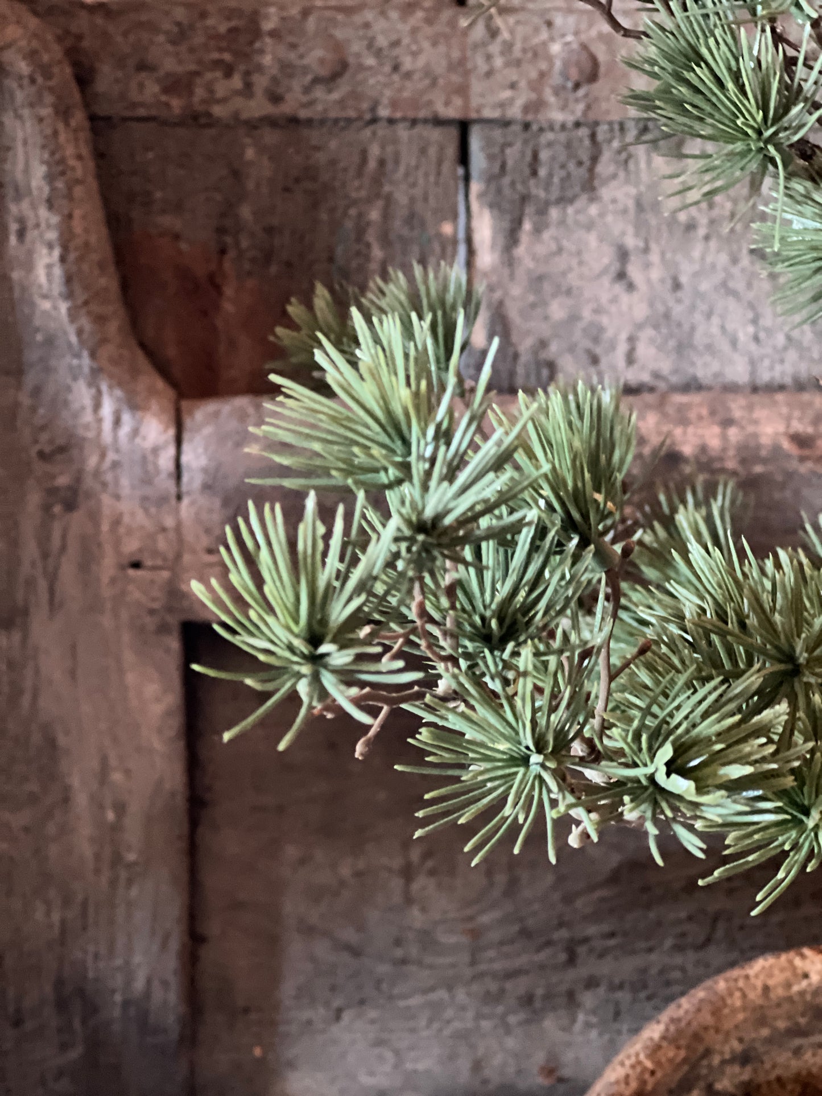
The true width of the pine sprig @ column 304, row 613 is 8 cm.
